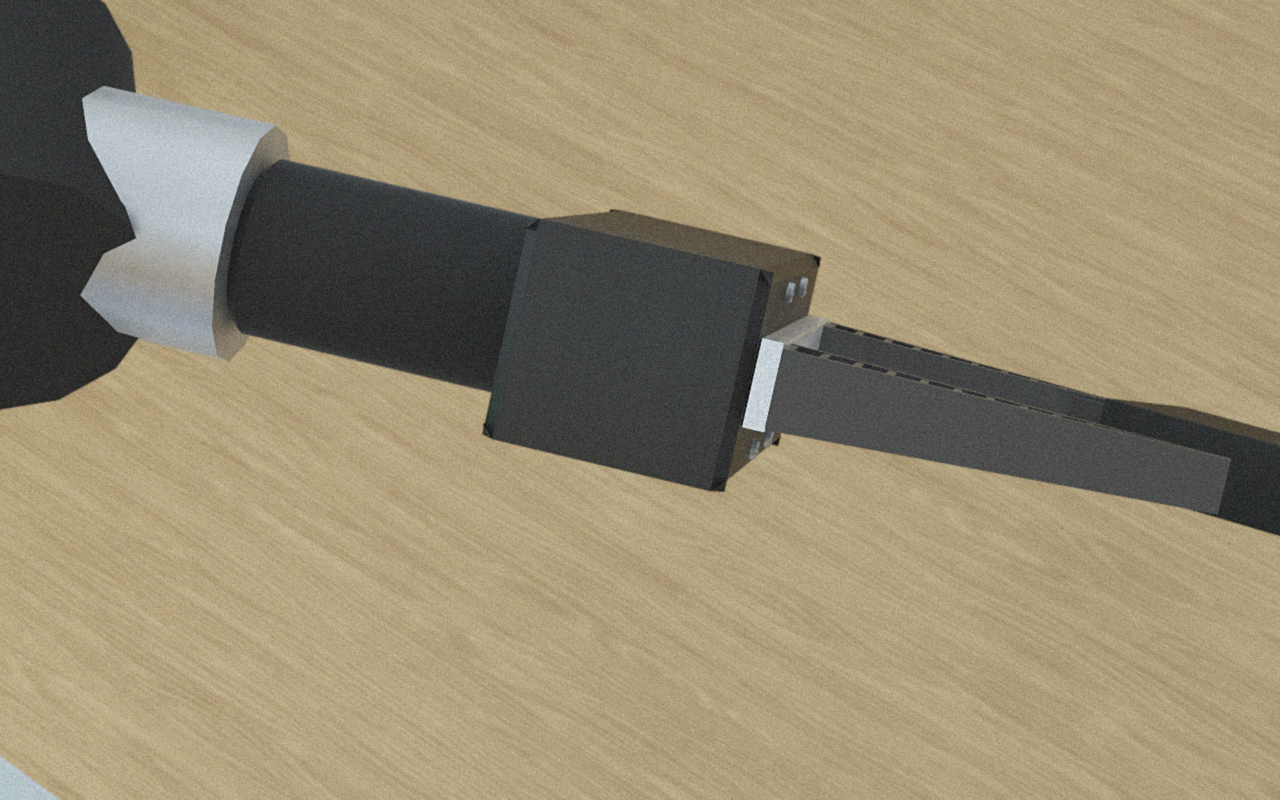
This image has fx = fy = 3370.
> Does the spot at (957, 364) or the spot at (1271, 425) sit farther from the camera? Return JSON.
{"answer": "spot at (1271, 425)"}
> what is distance of the spot at (1015, 377) to the camera
In cm, please. Return JSON.
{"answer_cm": 86}
> Give me the range from the camera to the spot at (386, 455). In cm, please. Return JSON.
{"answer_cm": 232}
> does the spot at (981, 701) sit further than 360 cm away from the lens
Return JSON.
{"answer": false}
> I'd like to know the distance between the spot at (981, 701) and the spot at (1048, 636). In cm, please. Return JSON.
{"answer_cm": 7}
